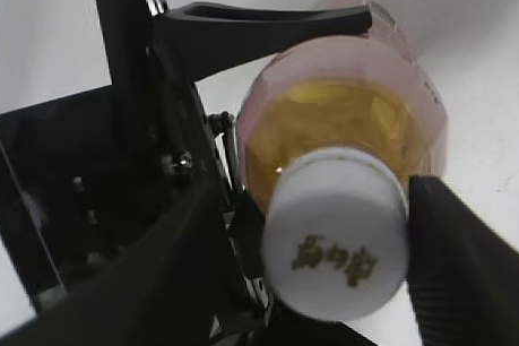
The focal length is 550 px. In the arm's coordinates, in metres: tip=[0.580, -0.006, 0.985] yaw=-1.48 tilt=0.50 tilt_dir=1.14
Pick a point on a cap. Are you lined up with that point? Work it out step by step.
Cap: at (336, 248)
Going straight down, the gripper lands at: (314, 217)
Offset right in the image ≈ 0.010 m
Offset up in the image ≈ 0.000 m
Image right, in the arm's axes = (cos(yaw), sin(yaw)) = (cos(-1.48), sin(-1.48)) = (0.091, -0.996)
Image up, in the arm's axes = (-sin(yaw), cos(yaw)) = (0.996, 0.091)
Move = offset right × image right + offset up × image up = 0.010 × (0.091, -0.996) + 0.000 × (0.996, 0.091) = (0.001, -0.010) m
Goal = tip + move = (0.580, -0.006) + (0.001, -0.010) = (0.581, -0.016) m
Length of the move = √(0.001² + (-0.010)²) = 0.010 m
Lined up (within 0.02 m)? 0.010 < 0.02, so yes
